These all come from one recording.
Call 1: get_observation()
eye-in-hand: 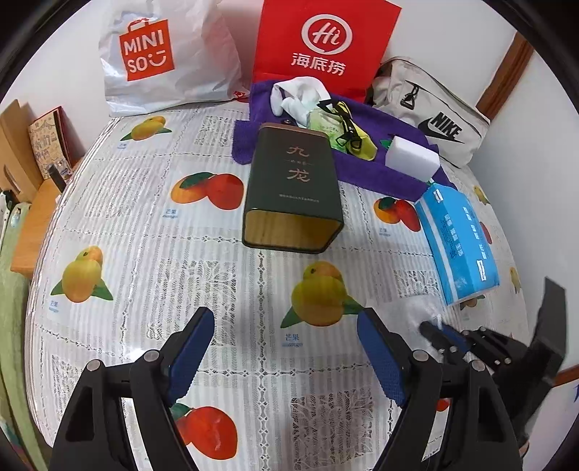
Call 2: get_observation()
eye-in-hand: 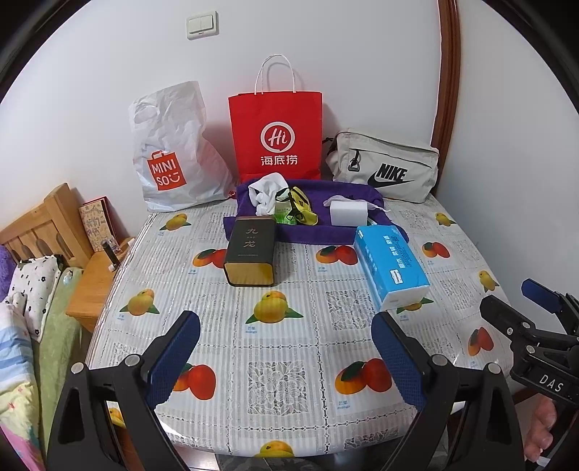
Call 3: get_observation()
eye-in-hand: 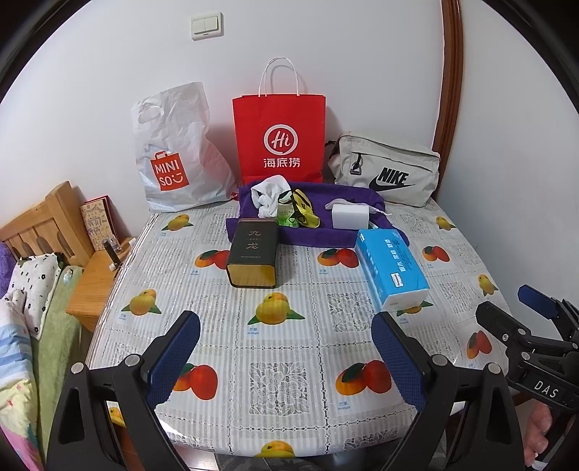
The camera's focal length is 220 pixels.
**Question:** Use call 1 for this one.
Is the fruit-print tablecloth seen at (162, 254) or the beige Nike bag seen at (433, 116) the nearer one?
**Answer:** fruit-print tablecloth

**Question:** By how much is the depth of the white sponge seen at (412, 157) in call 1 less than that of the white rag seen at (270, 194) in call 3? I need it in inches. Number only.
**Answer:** 10.0

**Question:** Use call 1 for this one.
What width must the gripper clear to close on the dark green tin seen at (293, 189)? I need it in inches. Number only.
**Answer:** 3.0

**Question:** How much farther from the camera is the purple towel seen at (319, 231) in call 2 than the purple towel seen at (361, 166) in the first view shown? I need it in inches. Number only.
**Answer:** 7.2

